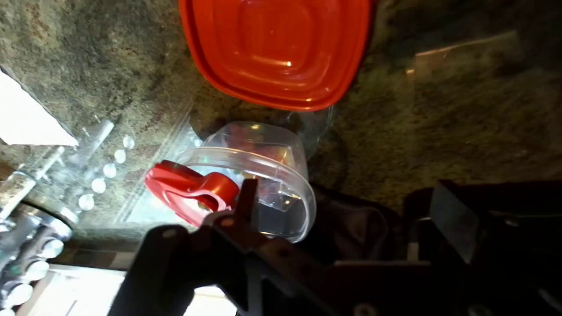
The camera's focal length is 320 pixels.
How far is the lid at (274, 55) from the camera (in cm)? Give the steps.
True size ≈ 16.1 cm
Opposite edges: (192, 55), (362, 55)
Size in the image = 362 − 192 = 170 px
Distance = focal length × true size / size in the image = 320 × 16.1 / 170 = 30.3 cm
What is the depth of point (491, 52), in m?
0.256
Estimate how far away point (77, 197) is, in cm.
72.2
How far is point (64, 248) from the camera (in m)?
1.139
